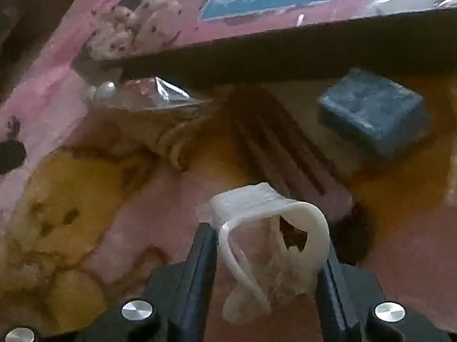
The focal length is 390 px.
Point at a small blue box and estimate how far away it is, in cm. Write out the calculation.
Position in the image: (370, 110)
Opposite edges: (330, 87), (420, 138)
Apparent span = √((420 − 330)² + (138 − 87)²) = 103 px
Real span ≈ 4.5 cm
Depth = focal length × real span / apparent span = 390 × 4.5 / 103 = 17.0 cm
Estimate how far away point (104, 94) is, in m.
0.258
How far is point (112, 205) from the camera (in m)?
0.222
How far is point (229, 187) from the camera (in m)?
0.191
